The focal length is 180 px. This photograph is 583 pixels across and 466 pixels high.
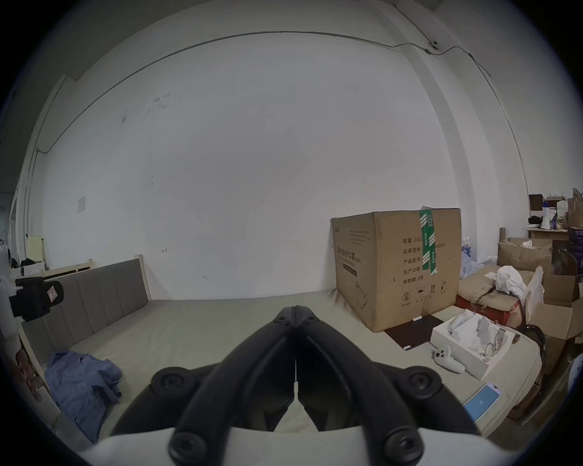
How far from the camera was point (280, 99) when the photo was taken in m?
1.163

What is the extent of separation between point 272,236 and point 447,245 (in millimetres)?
1024

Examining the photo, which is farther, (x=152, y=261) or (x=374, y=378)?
(x=152, y=261)

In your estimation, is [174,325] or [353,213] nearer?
[174,325]

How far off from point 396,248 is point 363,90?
1499 mm

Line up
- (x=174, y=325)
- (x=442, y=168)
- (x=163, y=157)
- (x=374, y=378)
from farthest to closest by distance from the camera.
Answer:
1. (x=442, y=168)
2. (x=163, y=157)
3. (x=174, y=325)
4. (x=374, y=378)

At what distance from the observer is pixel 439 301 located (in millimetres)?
618

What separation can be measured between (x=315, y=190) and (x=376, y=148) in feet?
2.092

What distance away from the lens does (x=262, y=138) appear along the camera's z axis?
1167mm

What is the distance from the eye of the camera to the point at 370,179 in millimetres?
1219

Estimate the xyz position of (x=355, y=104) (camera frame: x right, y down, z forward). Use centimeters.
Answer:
(53.6, -109.2, 119.6)

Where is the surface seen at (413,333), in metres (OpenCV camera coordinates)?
(0.489, 0.403, 0.530)

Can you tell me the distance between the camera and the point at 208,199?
1.158 meters

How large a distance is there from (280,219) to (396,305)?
0.859 meters

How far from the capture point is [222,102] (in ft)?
3.725

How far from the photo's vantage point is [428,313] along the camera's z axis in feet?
2.032

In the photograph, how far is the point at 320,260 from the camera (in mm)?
1214

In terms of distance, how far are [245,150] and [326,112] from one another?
70.3 centimetres

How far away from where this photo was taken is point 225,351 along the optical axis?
57.6 centimetres

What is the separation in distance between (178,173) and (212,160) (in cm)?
29.5

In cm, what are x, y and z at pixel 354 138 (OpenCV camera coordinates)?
(48.8, -73.8, 120.4)

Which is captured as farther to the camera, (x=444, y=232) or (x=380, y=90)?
(x=380, y=90)

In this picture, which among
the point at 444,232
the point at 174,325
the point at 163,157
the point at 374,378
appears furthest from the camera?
the point at 163,157
